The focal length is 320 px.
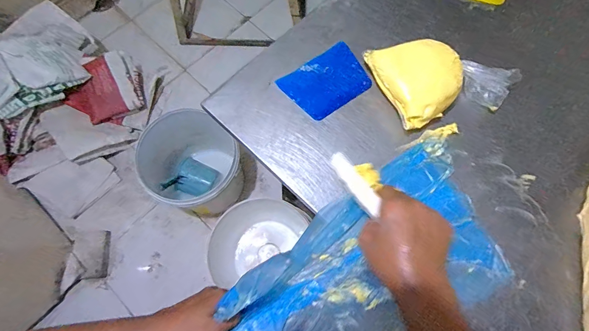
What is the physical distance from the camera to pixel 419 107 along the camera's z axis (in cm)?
45.3

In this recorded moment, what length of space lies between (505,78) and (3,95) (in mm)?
1756

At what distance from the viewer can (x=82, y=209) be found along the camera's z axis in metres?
1.44

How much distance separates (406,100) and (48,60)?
1784 millimetres

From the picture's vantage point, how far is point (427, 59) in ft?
1.50

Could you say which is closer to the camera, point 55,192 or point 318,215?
point 318,215

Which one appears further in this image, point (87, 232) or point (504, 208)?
point (87, 232)

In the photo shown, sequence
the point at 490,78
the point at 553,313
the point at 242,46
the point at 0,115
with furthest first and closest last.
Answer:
the point at 242,46
the point at 0,115
the point at 490,78
the point at 553,313

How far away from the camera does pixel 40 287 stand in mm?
1260

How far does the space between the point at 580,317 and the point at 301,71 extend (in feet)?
1.65

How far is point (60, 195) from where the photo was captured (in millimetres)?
1456

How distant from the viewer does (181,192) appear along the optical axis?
51.05 inches

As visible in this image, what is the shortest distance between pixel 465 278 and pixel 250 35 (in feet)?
5.63

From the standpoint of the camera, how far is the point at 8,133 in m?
1.43

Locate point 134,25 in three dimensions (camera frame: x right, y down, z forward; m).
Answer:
(-0.912, -0.802, 1.832)

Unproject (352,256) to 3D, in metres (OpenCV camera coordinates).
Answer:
(0.076, 0.118, 0.416)

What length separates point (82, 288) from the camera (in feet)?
4.32

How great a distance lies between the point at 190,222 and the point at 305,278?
112.3 centimetres

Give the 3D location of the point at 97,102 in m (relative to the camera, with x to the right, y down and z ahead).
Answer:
(-0.933, -0.299, 1.519)

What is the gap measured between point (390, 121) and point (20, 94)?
5.172 ft

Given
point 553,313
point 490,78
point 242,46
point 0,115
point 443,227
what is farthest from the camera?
point 242,46

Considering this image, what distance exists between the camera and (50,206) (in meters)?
1.42

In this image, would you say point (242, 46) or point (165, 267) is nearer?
point (165, 267)
